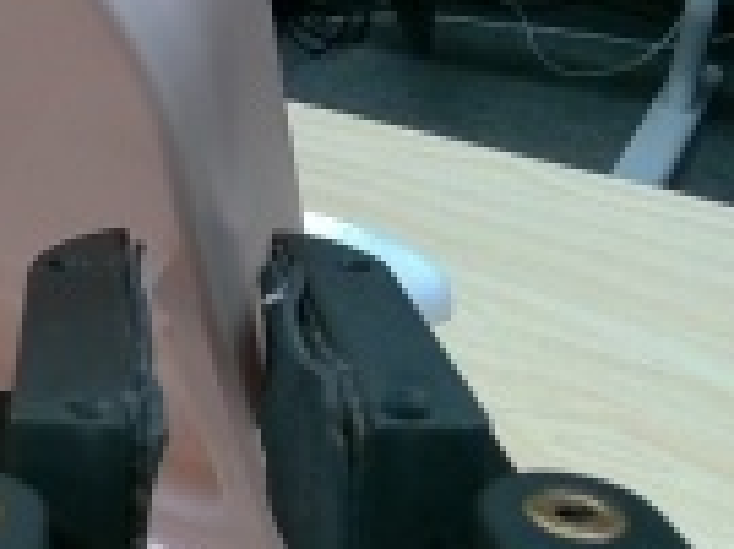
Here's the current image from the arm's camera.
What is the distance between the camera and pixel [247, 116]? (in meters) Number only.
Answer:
0.096
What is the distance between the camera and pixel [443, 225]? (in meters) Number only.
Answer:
0.528
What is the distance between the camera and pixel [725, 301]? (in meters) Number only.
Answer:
0.501
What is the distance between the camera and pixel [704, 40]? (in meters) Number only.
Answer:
1.761
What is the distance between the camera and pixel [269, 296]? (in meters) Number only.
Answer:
0.100
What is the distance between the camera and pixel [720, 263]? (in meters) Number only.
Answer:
0.520
